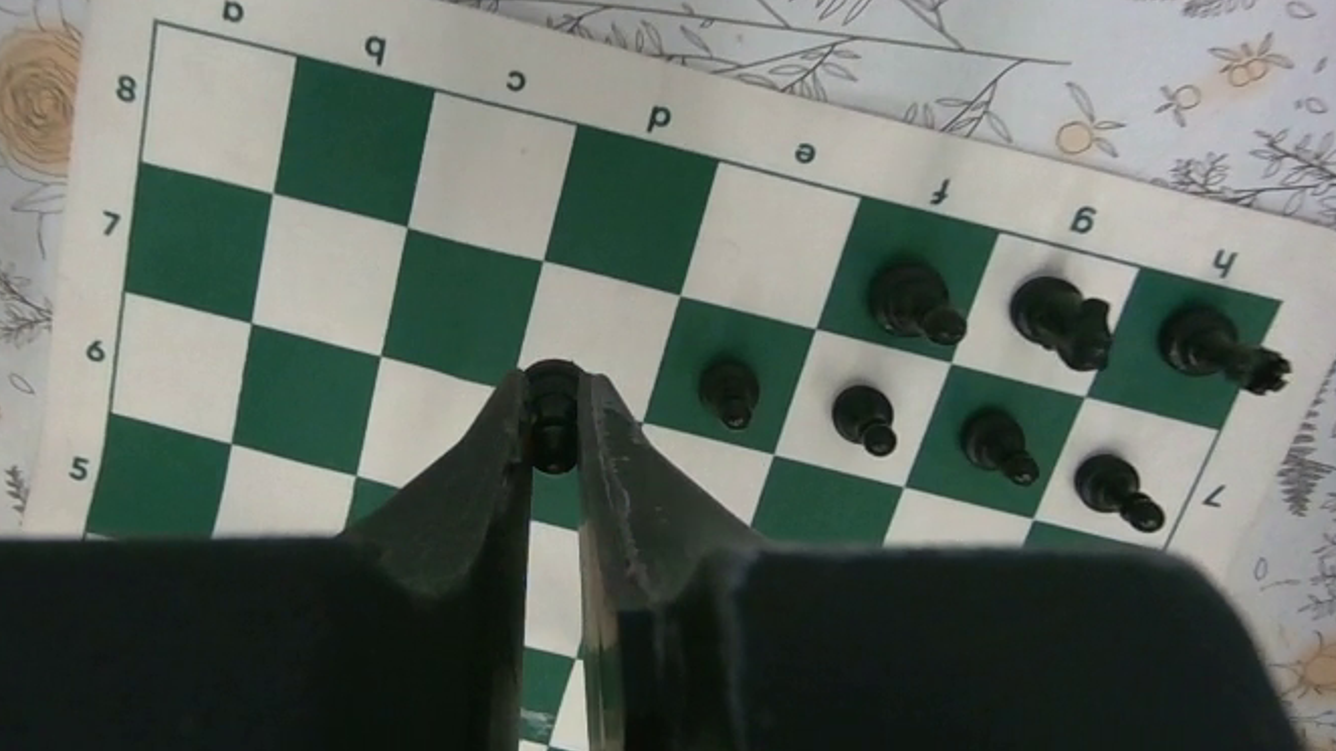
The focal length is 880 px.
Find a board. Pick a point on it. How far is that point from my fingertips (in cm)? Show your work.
Where the fingertips would meet: pixel (558, 390), depth ≈ 14.9 cm
Board: pixel (346, 273), depth ≈ 23.5 cm
Forward = object depth − fingertip depth = 23.5 − 14.9 = 8.6 cm
Right of the fingertips ≈ -5.8 cm
Down from the fingertips ≈ -2.1 cm
Total distance = √(forward² + right² + down²) = √(8.6² + (-5.8)² + (-2.1)²) = 10.6 cm
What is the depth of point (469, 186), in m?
0.227
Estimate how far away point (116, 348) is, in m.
0.244
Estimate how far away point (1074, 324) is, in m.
0.205
